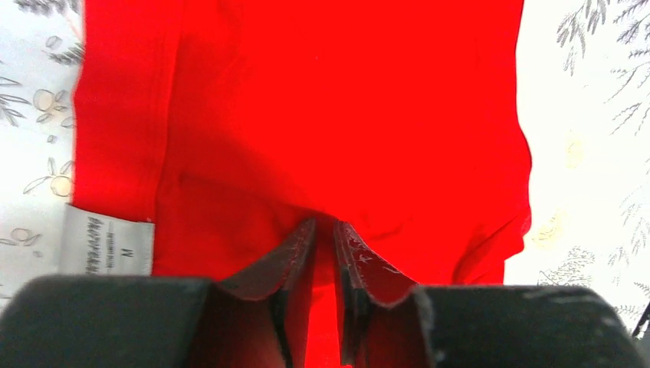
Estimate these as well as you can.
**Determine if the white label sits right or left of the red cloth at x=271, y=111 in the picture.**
left

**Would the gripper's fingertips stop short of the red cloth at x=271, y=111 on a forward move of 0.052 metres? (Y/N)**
N

